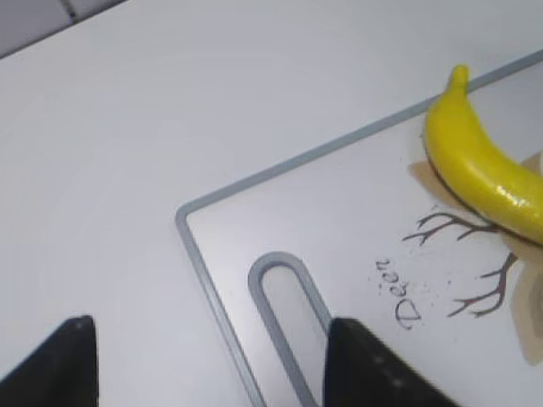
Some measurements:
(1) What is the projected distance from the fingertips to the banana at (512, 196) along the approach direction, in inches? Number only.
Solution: 8.7
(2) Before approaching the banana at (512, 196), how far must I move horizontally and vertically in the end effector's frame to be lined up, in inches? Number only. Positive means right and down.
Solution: (7.0, 1.7)
